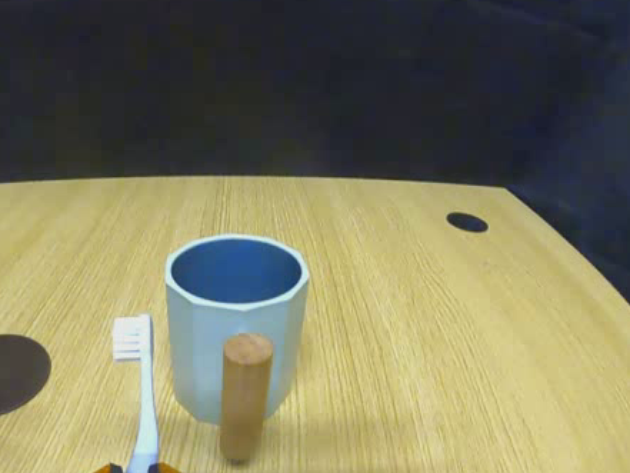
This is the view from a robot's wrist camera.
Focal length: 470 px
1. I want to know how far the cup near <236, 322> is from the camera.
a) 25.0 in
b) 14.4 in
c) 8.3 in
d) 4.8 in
c
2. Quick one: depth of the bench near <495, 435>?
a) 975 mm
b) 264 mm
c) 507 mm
b
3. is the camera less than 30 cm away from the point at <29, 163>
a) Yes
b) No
b
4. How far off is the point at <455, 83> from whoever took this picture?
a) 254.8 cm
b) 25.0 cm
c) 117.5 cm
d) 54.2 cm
d
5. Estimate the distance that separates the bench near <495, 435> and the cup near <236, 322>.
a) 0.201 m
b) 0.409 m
a
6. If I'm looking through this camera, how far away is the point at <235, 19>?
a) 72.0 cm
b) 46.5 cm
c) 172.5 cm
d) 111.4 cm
b
